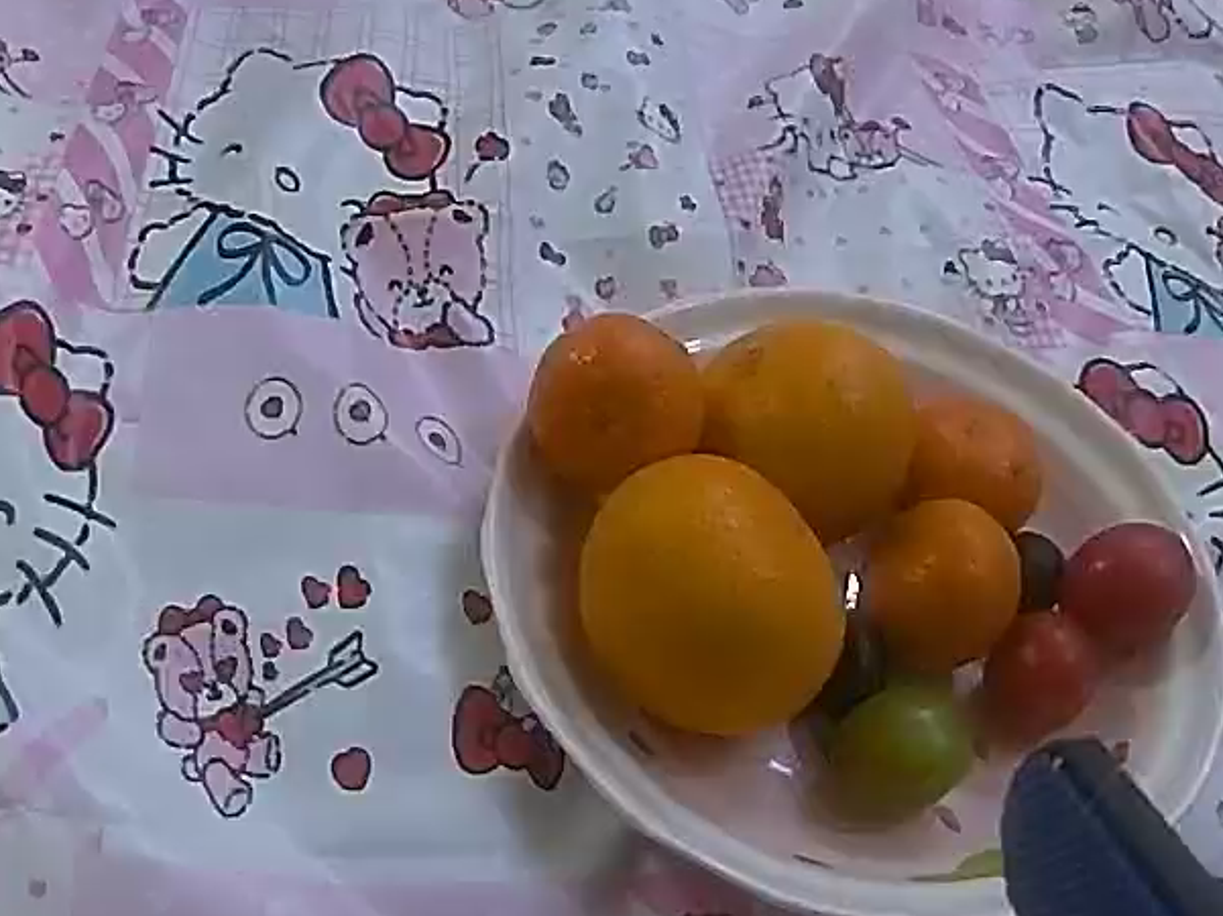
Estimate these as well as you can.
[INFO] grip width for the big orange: 5.8 cm
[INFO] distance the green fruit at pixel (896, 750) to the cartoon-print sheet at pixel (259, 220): 22.6 cm
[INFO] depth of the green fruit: 26.4 cm
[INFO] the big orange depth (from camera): 25.5 cm
